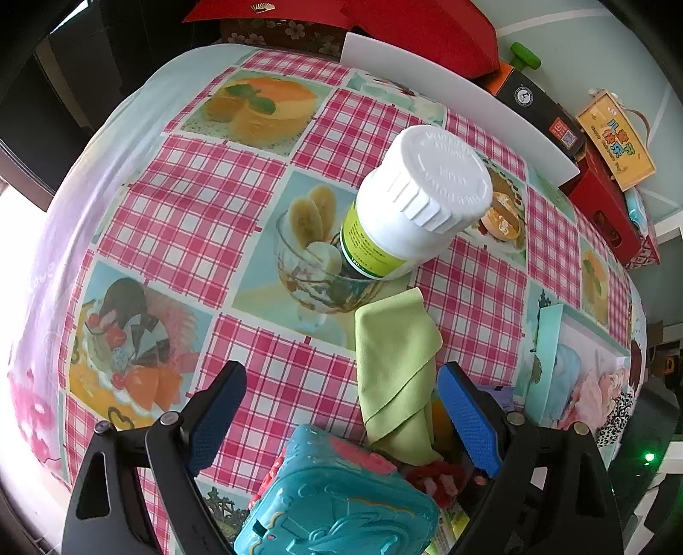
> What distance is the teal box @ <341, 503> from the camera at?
76 millimetres
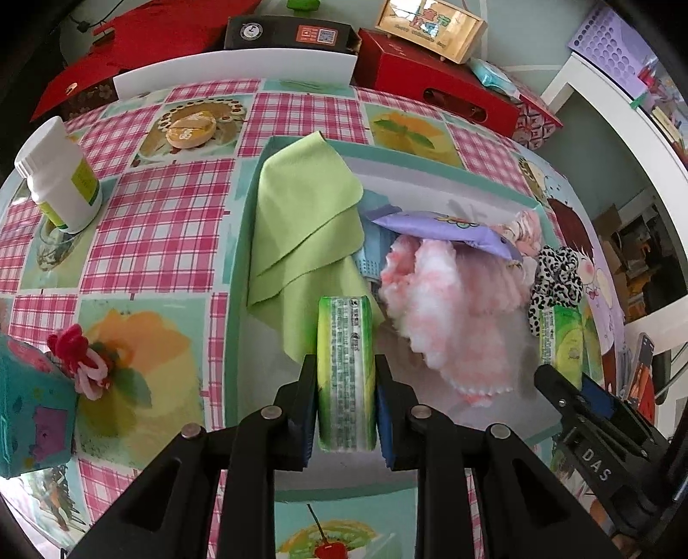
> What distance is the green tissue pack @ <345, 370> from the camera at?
96 millimetres
